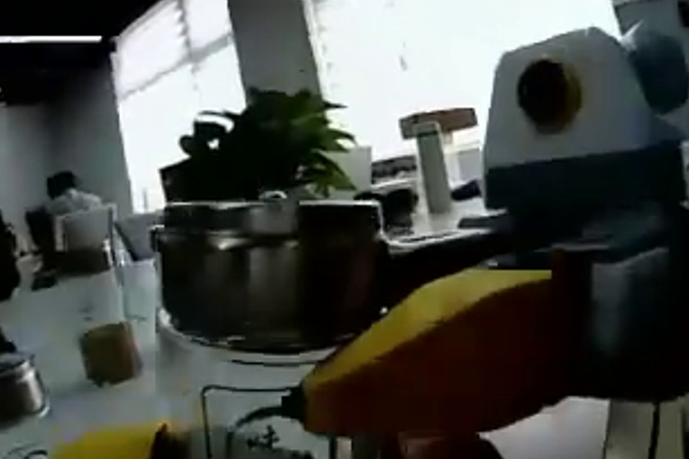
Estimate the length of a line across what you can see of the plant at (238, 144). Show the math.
Actual size: about 37.6 cm
Edges: (181, 144), (345, 144)
Apparent size = 345 - 181 = 164 px
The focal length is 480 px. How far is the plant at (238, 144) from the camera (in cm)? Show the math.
Distance from the camera = focal length * actual size / apparent size = 480 * 37.6 / 164 = 110.0 cm
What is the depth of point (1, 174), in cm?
448.8
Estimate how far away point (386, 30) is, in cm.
245.8
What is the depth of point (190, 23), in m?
3.489
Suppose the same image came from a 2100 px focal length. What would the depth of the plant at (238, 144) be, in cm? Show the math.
Distance from the camera = focal length * actual size / apparent size = 2100 * 37.6 / 164 = 481.5 cm
